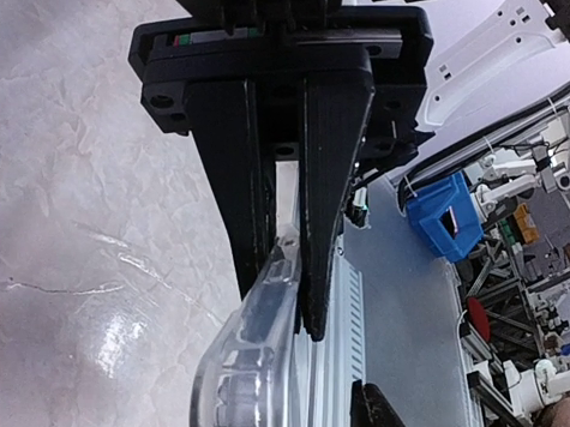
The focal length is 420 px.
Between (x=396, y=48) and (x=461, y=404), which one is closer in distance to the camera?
(x=396, y=48)

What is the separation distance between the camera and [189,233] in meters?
0.304

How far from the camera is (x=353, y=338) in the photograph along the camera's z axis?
0.426m

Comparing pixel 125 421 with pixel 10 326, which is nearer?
pixel 10 326

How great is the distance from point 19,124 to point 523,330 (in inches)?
150.84

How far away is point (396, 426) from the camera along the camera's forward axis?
7.4cm

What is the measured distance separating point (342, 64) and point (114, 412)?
0.197 metres

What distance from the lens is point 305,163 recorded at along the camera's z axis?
0.382 ft

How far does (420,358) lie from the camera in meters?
0.560

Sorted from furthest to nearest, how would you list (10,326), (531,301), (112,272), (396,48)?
(531,301) → (112,272) → (10,326) → (396,48)

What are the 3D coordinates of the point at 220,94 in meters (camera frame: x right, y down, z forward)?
(-0.019, -0.035, 0.120)

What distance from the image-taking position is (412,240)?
76.2cm

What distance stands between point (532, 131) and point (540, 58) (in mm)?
149

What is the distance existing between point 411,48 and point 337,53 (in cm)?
3.0

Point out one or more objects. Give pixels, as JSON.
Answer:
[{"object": "clear phone case", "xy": [249, 359]}]

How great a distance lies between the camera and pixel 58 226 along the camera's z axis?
0.705 ft

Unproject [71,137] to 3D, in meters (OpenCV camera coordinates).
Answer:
(-0.138, -0.048, 0.246)

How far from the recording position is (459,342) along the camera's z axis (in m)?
0.756
